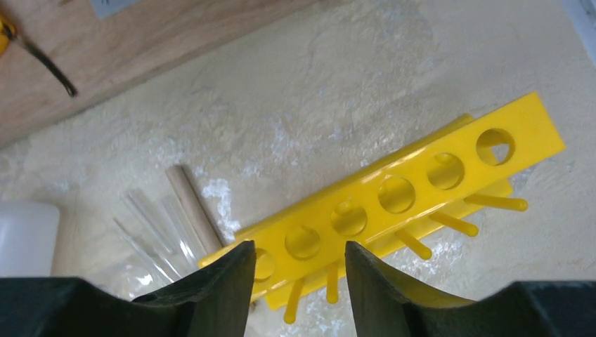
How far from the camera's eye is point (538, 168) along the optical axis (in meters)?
0.26

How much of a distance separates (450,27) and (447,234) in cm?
18.3

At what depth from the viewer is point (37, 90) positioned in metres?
0.28

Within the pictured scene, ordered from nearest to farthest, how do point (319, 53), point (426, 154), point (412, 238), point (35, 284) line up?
point (35, 284), point (426, 154), point (412, 238), point (319, 53)

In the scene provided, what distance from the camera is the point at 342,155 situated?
27.5 centimetres

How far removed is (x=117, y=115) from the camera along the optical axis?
11.52 inches

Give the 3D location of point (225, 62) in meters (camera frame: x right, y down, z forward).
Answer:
(-0.072, -0.102, 0.284)

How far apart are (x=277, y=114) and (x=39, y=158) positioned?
0.796 ft

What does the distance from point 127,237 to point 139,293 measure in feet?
0.18

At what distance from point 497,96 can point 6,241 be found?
0.43 meters

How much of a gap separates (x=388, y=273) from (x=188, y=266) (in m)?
0.24

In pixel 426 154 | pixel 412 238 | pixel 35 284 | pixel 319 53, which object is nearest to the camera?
pixel 35 284

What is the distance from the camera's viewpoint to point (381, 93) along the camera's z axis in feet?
0.89

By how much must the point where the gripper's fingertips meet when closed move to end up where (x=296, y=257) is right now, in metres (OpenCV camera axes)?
(-0.002, 0.016, 0.039)

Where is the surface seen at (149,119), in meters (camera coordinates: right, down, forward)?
(-0.147, -0.051, 0.290)

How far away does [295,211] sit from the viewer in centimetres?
18.8

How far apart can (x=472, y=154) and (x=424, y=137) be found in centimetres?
9.4

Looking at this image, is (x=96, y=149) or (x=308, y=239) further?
(x=96, y=149)

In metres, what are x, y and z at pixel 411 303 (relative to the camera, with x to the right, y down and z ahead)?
(0.023, 0.028, 0.065)

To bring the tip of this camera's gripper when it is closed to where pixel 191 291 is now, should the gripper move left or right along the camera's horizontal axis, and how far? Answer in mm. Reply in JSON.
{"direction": "left", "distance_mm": 27}

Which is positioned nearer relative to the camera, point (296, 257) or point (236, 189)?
point (296, 257)

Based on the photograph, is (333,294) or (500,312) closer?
(500,312)

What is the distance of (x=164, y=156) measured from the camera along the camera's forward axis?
28.9 cm

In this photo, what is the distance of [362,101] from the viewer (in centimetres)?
27.3

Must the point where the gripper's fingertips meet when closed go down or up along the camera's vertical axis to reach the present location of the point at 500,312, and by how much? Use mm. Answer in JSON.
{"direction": "up", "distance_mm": 19}

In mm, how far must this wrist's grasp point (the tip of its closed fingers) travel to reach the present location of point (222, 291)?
63

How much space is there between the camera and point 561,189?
0.26 meters
